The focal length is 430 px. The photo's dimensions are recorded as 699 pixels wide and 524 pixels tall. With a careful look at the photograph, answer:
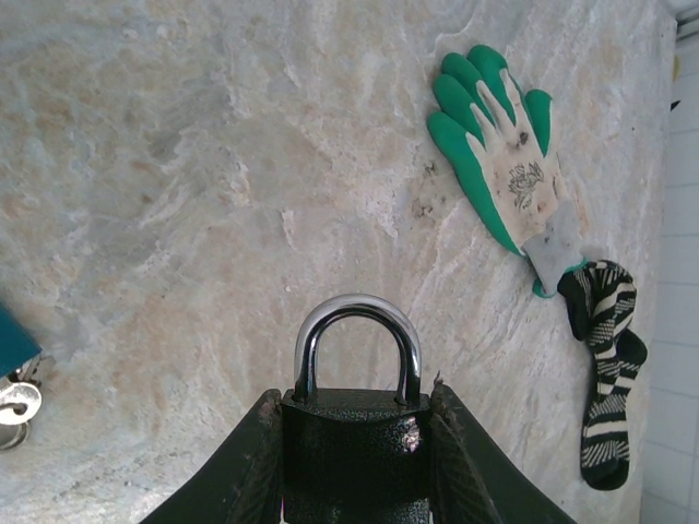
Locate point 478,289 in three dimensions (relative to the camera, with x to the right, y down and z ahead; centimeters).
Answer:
(10.6, 2.1, 34.8)

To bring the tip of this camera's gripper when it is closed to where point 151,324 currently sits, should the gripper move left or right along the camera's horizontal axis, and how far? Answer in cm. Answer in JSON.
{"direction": "left", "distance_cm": 10.3}

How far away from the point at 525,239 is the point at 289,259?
21.0 cm

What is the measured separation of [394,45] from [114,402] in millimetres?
285

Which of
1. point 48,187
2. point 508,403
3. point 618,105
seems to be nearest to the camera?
point 48,187

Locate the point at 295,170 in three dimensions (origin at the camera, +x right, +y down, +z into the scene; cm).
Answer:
(-3.2, -5.7, 26.2)

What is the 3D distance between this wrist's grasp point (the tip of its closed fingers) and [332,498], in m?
0.018

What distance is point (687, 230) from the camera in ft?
1.865

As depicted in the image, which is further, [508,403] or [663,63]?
[663,63]

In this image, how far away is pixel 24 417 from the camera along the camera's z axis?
0.609 ft

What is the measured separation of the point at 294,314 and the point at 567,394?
0.306 meters

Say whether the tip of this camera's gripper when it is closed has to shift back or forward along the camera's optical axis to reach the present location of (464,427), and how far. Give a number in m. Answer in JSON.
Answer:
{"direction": "back", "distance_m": 0.023}

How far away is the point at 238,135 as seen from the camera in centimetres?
24.4

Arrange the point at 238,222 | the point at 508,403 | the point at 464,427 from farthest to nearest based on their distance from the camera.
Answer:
the point at 508,403 → the point at 238,222 → the point at 464,427

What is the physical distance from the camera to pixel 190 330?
229 mm

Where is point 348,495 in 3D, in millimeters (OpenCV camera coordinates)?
(0, 47, 87)

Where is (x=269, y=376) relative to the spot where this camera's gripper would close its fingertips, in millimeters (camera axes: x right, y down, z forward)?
(-48, 33, 157)

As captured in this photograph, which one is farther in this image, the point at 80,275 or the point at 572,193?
the point at 572,193

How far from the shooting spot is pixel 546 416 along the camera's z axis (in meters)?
0.397

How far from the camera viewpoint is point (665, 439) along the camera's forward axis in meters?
0.550

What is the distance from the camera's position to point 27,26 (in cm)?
19.2

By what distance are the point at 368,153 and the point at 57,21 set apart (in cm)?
18.0

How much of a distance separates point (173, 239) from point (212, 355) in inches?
2.61

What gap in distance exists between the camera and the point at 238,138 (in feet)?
0.799

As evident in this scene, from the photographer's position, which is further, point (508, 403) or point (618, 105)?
point (618, 105)

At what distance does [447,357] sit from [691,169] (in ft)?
1.654

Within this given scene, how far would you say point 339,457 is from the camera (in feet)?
0.285
